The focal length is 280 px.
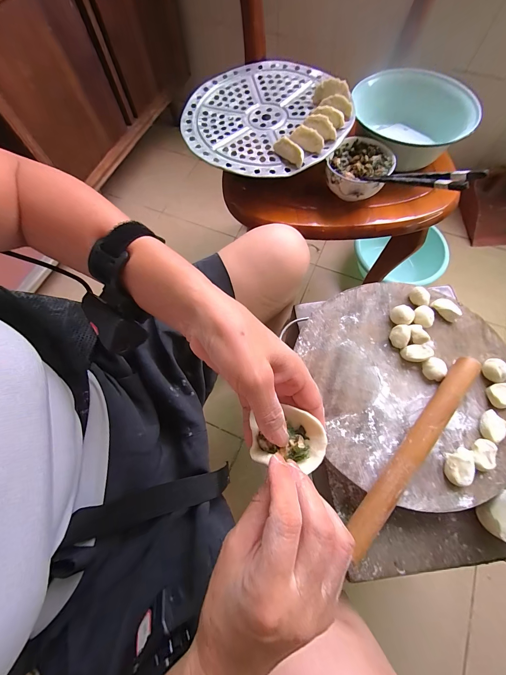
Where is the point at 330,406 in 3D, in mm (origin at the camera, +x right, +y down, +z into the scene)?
(96, 85, 339)

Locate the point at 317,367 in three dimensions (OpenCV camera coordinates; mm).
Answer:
(84, 39, 359)

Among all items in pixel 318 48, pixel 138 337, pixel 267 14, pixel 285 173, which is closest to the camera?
pixel 138 337

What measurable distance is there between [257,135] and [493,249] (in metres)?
0.945

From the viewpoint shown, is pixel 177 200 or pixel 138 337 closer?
pixel 138 337

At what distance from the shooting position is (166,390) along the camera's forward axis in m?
0.370

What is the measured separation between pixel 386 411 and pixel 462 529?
15.7 cm

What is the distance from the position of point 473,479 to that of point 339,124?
0.535 meters

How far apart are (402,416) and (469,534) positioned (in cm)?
15.1

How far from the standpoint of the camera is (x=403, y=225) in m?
0.486

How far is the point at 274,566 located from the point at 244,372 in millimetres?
105

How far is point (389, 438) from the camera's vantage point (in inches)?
12.77

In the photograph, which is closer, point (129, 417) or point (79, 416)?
point (79, 416)

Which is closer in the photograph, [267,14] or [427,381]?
[427,381]

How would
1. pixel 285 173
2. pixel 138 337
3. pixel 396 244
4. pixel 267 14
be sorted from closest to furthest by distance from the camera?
pixel 138 337
pixel 285 173
pixel 396 244
pixel 267 14

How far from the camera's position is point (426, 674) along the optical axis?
569 millimetres

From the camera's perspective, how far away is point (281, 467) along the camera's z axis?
18.4 centimetres

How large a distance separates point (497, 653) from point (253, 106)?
1.251 m

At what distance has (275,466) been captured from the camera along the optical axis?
0.606 ft

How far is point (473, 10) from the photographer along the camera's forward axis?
27.75 inches

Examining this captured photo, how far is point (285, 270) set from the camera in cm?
36.5

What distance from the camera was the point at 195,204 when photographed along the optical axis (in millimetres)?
1097

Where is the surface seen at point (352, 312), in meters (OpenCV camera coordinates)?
(0.138, -0.034, 0.384)
